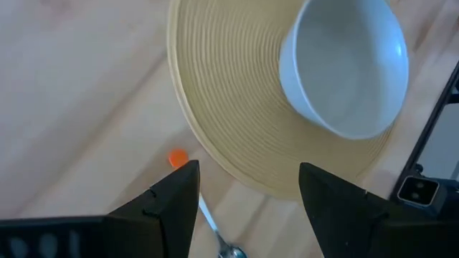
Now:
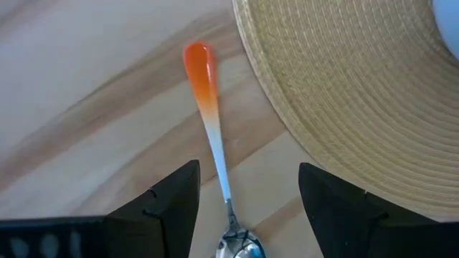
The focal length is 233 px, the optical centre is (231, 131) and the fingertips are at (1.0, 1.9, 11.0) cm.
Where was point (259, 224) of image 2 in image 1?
[237, 238]
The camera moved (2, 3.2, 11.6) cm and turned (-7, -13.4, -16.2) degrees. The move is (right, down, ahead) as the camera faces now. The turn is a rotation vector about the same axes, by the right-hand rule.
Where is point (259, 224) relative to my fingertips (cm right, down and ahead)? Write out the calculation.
Match in image 1: (237, 238)
Lens distortion: small
With the camera's turn undone = (237, 238) rotated by (7, 13.4, 16.2) degrees = (265, 212)
Shift in y = 212 - 224 = -12 px
Pixels from centre = 212 - 131 = 81 px
Depth = (focal length * move down - pixels from centre * move ahead) / shift = (233 * 3.2 - 81 * 11.6) / (-12) = (745.6 - 939.6) / (-12) = -194 / (-12) = 16.2 cm
Right of the camera = (x - centre x) * depth / focal length = (259 - 231) * 16.2 / 233 = 1.9 cm
Down from the camera = (y - centre y) * depth / focal length = (224 - 131) * 16.2 / 233 = 6.5 cm
Offset = (right, down, depth) - fingertips = (1.9, 6.5, 16.2) - (1.0, 1.9, 11.0) = (0.9, 4.6, 5.2) cm
Between the fingers? no
